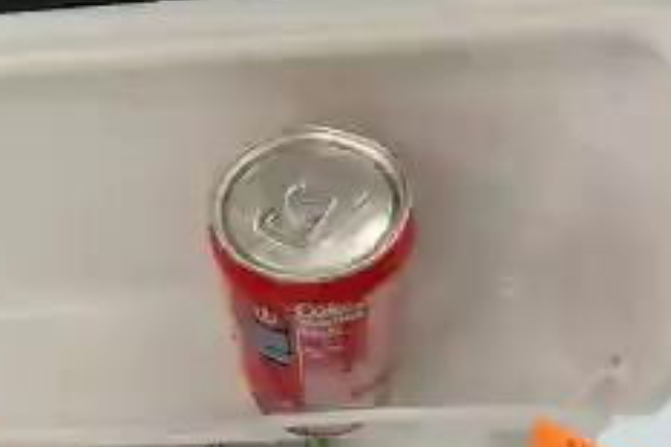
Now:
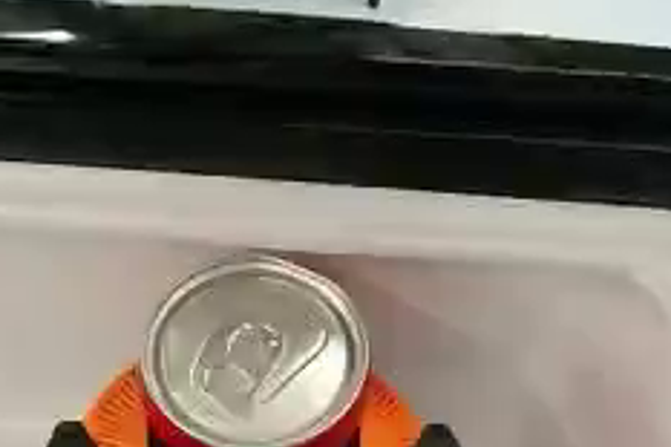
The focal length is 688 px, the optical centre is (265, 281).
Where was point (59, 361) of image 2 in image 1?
[107, 228]
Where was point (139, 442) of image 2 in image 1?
moved
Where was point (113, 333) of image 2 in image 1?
[153, 189]
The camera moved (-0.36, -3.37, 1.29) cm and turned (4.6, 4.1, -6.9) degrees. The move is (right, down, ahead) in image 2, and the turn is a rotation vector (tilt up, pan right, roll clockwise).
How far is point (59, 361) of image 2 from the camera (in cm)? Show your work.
In image 1: (107, 228)
Lens distortion: small
With the camera's turn undone = (107, 228) rotated by (-4.6, -4.1, 6.9) degrees = (59, 261)
Shift in y = 261 - 361 = -100 px
Pixels from centre = 261 - 281 = -20 px
Depth = (focal length * move down - pixels from centre * move ahead) / shift = (688 * (-3.37) - (-20) * 1.29) / (-100) = (-2318.56 - (-25.8)) / (-100) = -2292.76 / (-100) = 22.9 cm
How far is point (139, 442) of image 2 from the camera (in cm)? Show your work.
In image 1: it moved, so can't triangulate
Depth by eye ~ 16.0 cm
